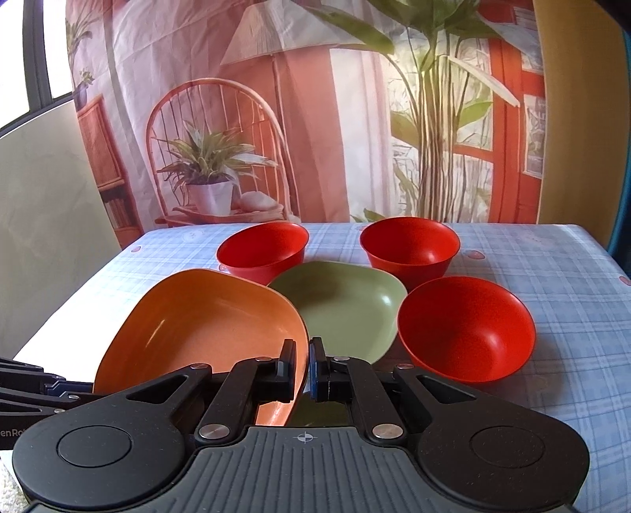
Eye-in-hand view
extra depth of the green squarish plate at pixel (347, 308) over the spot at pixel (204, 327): 10 centimeters.
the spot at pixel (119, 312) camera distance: 37 centimeters.
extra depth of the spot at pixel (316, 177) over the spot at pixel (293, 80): 12 centimeters.
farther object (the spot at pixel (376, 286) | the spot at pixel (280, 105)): The spot at pixel (280, 105).
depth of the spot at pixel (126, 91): 56 centimeters.
